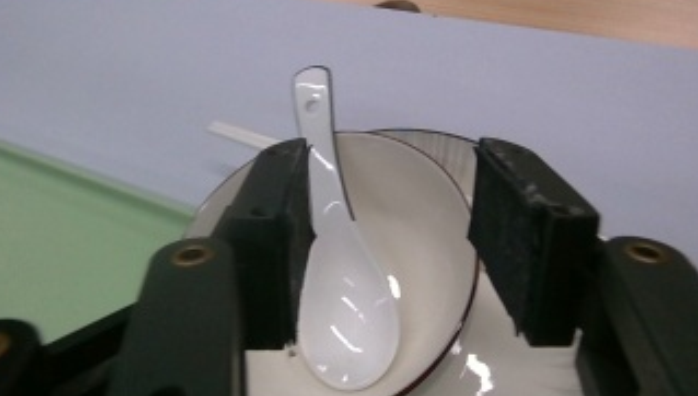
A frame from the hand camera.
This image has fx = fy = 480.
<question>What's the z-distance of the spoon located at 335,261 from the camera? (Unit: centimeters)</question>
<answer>Roughly 20.1 centimeters from the viewpoint.</answer>
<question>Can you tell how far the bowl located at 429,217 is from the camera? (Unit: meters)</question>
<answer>Close to 0.193 meters.</answer>
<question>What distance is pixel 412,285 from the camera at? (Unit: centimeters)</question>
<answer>About 19.9 centimeters from the camera.</answer>
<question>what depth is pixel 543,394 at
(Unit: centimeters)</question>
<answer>The camera is 18.0 centimeters from pixel 543,394.</answer>
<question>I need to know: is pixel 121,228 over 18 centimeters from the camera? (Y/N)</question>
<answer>Y</answer>
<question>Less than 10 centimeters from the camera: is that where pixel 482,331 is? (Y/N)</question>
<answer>N</answer>
